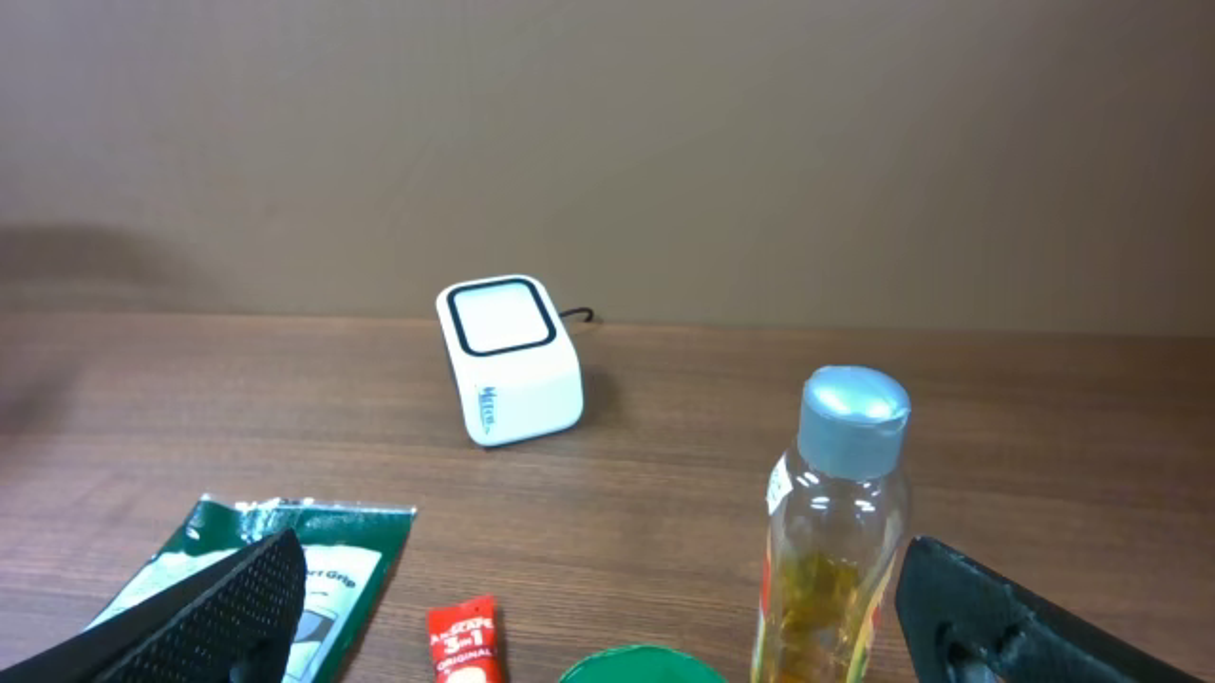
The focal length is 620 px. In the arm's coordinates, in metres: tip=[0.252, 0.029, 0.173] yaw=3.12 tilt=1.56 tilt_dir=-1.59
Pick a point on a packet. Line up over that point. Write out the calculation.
Packet: pixel (462, 627)
Spot straight below the gripper: below the image
Offset right in the image: about -0.073 m
Offset up in the image: about 0.135 m
Image right, in the arm's axes = (cos(yaw), sin(yaw)) = (cos(3.12), sin(3.12)) = (-1.000, 0.022)
Image up, in the arm's axes = (-sin(yaw), cos(yaw)) = (-0.022, -1.000)
Move = offset right * image right + offset up * image up = -0.073 * (-1.000, 0.022) + 0.135 * (-0.022, -1.000) = (0.070, -0.137) m
New position = tip + move = (0.252, 0.029) + (0.070, -0.137) = (0.322, -0.108) m
Length of the move = sqrt(0.070^2 + (-0.137)^2) = 0.154 m
Lined up before moving (within 0.02 m)? 0.154 >= 0.02, so no
